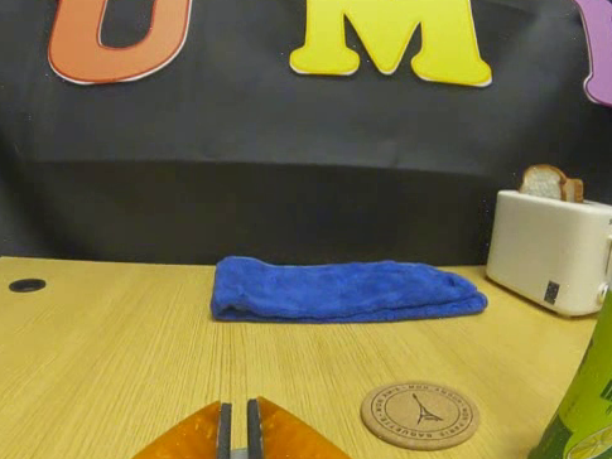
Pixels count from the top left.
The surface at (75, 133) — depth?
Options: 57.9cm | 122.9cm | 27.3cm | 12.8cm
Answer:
57.9cm
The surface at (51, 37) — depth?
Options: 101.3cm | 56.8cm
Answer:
56.8cm
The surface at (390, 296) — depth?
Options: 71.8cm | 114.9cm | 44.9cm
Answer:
44.9cm
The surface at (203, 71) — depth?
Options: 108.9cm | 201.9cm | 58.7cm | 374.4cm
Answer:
58.7cm
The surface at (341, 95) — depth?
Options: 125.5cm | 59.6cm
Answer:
59.6cm
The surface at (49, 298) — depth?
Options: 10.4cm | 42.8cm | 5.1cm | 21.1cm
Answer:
42.8cm
